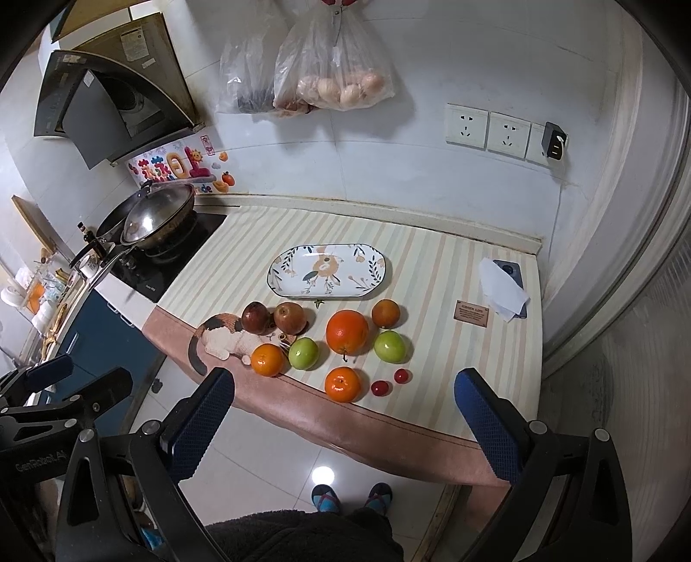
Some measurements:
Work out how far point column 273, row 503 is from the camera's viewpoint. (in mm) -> It's about 903 millimeters away.
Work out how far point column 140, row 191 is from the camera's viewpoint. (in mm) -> It's about 963 millimeters away.
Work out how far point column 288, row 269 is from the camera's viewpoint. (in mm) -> It's about 641 millimeters away.
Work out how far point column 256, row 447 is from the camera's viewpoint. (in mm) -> It's about 1078 millimeters away.
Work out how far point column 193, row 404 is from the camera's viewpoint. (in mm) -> It's about 80 millimeters away.
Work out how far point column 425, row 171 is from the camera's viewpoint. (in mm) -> It's about 551 millimeters away.
